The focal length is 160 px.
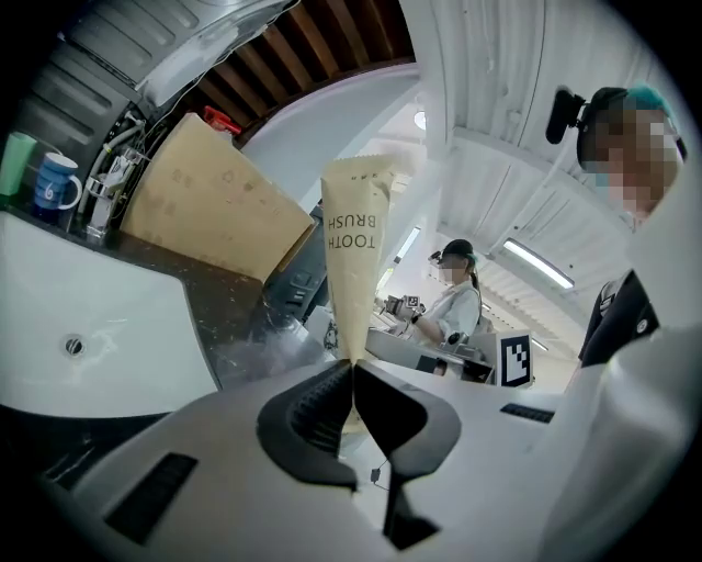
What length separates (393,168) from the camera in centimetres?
9.9

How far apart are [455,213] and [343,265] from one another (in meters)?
3.04

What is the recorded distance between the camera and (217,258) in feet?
1.36

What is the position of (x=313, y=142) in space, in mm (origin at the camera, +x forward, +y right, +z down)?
(869, -246, -886)

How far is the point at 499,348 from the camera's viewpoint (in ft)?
0.39

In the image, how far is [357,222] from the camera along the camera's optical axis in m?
0.10

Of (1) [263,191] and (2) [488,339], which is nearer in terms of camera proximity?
(2) [488,339]

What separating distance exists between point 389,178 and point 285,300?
1.18 m

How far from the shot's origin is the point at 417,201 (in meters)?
1.42

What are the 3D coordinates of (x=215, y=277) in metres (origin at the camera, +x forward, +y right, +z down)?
(0.357, -0.352, -0.006)

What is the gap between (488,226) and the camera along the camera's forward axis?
2.04m

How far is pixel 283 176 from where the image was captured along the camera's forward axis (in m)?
0.86

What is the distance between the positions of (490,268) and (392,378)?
4.00 m

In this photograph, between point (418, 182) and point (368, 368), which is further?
point (418, 182)

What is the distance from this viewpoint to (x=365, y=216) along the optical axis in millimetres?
100

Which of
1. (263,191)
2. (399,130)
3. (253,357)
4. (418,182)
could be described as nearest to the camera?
(253,357)

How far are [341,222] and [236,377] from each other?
233 mm

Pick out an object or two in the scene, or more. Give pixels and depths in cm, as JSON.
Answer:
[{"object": "sleeve", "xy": [357, 259], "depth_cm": 10.2}]
